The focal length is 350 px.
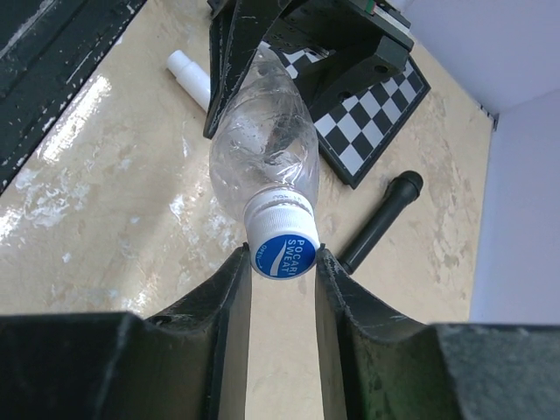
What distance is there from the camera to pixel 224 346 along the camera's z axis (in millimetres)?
76

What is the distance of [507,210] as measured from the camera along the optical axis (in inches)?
27.90

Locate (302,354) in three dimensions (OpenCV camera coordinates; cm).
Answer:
(1.9, 17.7, 43.5)

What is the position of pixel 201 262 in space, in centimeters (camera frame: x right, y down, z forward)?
(-9.6, 5.3, 38.7)

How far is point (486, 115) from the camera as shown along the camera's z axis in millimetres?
803

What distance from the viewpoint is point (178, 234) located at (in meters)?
0.38

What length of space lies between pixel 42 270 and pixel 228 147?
25.2 cm

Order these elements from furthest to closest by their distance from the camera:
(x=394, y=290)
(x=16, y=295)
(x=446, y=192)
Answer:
(x=446, y=192) → (x=394, y=290) → (x=16, y=295)

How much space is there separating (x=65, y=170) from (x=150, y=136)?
91mm

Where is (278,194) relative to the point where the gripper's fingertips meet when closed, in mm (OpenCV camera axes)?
(-2, -27, -4)

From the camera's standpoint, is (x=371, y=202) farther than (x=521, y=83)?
No

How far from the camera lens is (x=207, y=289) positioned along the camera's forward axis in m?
0.10

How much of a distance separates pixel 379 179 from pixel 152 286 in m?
0.38

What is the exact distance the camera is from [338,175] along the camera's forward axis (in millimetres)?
510

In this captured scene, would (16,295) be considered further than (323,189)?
No

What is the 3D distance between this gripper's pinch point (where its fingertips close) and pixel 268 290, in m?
0.29

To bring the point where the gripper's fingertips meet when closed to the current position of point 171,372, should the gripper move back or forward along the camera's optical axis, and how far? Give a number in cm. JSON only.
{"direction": "back", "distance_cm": 9.8}

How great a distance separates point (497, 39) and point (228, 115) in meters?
0.76

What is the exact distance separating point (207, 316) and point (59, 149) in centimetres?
33.7

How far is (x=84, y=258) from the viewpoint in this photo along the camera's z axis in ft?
1.07

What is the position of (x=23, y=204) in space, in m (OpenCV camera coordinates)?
(-0.240, -0.010, 0.309)

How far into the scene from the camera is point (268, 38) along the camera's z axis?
0.24m

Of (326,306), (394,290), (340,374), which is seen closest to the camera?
(340,374)

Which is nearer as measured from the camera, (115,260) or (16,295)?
(16,295)

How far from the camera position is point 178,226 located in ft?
1.25

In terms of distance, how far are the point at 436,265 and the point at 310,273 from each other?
276mm

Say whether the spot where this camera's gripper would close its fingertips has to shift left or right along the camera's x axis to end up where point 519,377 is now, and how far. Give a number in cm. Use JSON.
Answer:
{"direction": "right", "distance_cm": 2.2}
